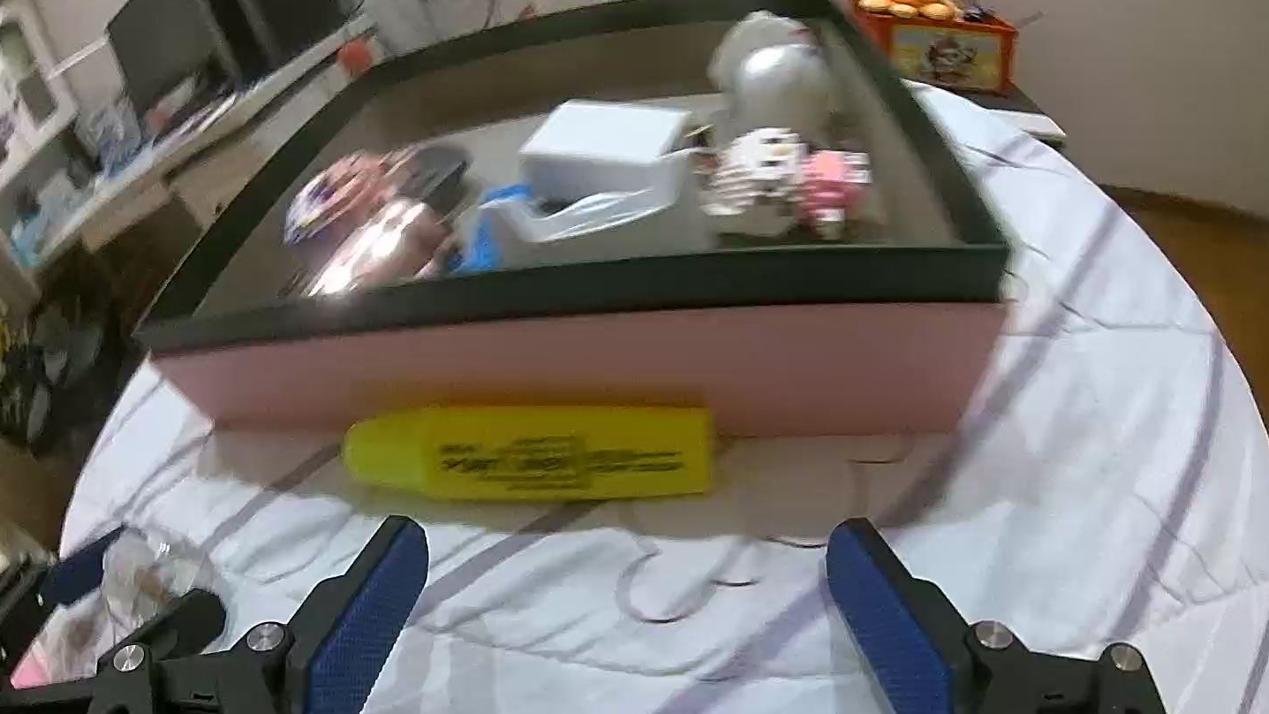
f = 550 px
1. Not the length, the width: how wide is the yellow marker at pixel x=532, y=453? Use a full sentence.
For the yellow marker at pixel x=532, y=453, the width is 2.3 centimetres.
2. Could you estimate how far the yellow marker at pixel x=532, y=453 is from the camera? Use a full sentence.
Along the camera's viewing axis, the yellow marker at pixel x=532, y=453 is 12.6 centimetres out.
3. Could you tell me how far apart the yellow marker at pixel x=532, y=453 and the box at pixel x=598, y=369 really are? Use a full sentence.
The vector from the yellow marker at pixel x=532, y=453 to the box at pixel x=598, y=369 has a length of 2.7 centimetres.
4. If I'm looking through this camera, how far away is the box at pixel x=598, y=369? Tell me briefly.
The depth of the box at pixel x=598, y=369 is 11.6 centimetres.
